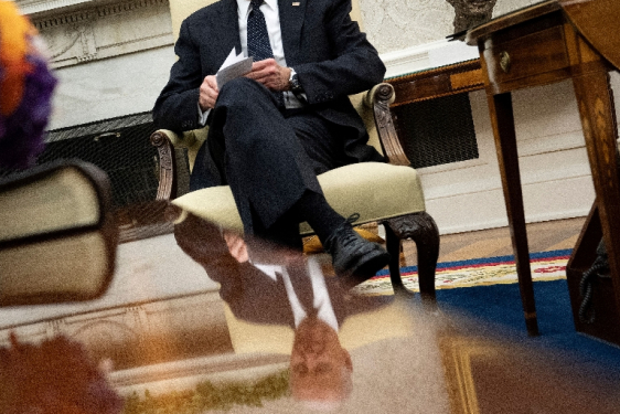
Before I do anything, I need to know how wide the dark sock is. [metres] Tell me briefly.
It measures about 0.08m.
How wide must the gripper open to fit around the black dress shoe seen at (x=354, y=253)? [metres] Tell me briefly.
The black dress shoe seen at (x=354, y=253): about 0.10m.
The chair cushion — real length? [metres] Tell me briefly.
Maybe 0.69m.
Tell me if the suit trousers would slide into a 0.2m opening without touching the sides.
No.
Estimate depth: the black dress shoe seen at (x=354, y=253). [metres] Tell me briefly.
2.21m.
